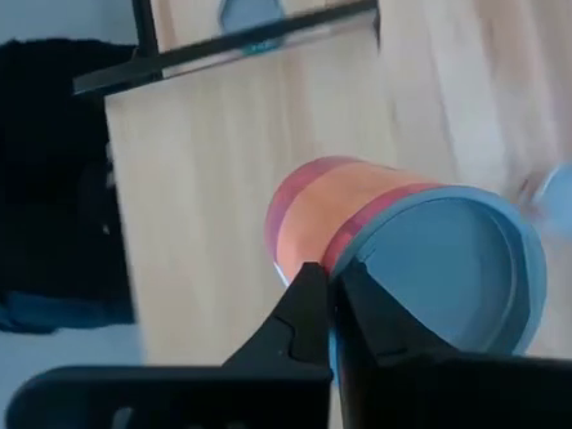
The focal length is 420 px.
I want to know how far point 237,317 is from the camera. 27.9 cm.
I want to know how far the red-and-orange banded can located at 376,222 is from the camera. 9.8 cm.
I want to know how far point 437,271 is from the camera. 12.7 cm.
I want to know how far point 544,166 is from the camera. 37.0 cm.
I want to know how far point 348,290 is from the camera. 8.6 cm.
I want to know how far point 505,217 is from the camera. 11.3 cm.
